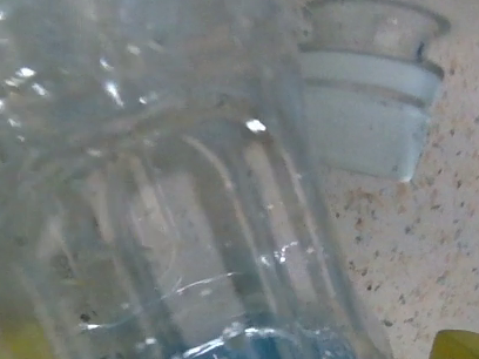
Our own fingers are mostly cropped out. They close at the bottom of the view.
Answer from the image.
vertical end effector jog to the bottle located at column 96, row 248 in wrist frame: 1.6cm up
the bottle located at column 96, row 248 left/right of gripper: left
the bottle located at column 96, row 248 z distance from camera: 9.8cm
